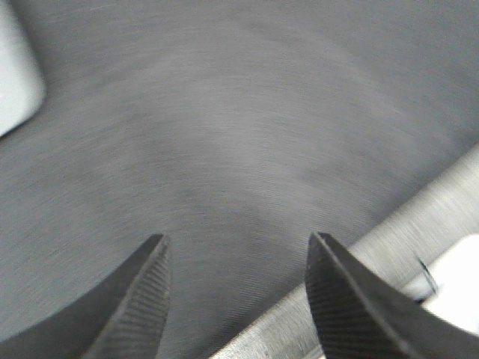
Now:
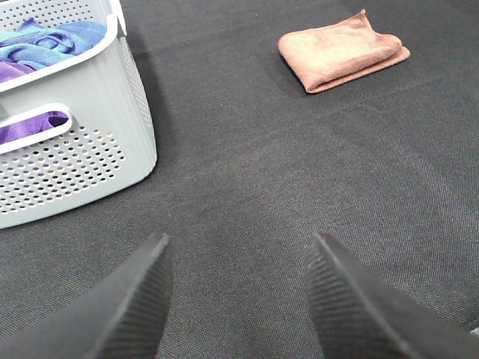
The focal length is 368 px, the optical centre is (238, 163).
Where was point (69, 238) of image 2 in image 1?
out of view
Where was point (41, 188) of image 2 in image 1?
out of view
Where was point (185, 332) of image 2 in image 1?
hidden
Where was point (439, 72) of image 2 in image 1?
out of view
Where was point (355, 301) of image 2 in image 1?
on the gripper
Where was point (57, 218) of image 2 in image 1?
out of view
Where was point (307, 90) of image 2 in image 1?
out of view
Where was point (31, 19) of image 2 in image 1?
out of view
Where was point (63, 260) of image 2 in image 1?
out of view
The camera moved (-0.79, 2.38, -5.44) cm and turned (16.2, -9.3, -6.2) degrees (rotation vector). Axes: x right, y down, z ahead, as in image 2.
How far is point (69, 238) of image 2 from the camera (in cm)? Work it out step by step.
Match in image 1: out of view, so can't triangulate
Depth by eye ≈ 42.2 cm
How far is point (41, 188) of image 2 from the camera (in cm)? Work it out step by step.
Match in image 1: out of view, so can't triangulate
Depth by eye ≈ 39.7 cm
